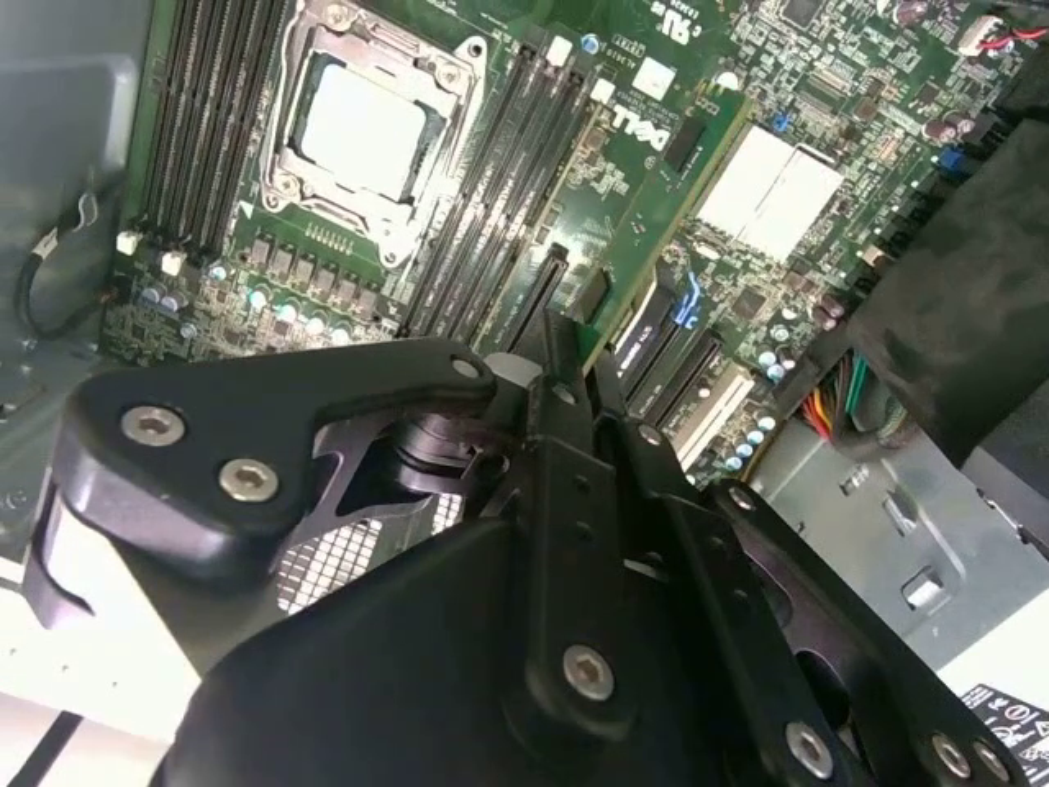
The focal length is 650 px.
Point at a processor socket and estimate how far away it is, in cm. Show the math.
Pixel: (377, 107)
Edge pixels: (274, 111), (459, 158)
Apparent span = sqrt((459 - 274)**2 + (158 - 111)**2) = 191 px
True span ~ 7.7 cm
Distance from the camera = focal length * true span / apparent span = 650 * 7.7 / 191 = 26.2 cm
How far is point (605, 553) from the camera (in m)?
0.08
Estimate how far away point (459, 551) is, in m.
0.08
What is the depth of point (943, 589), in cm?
20.8
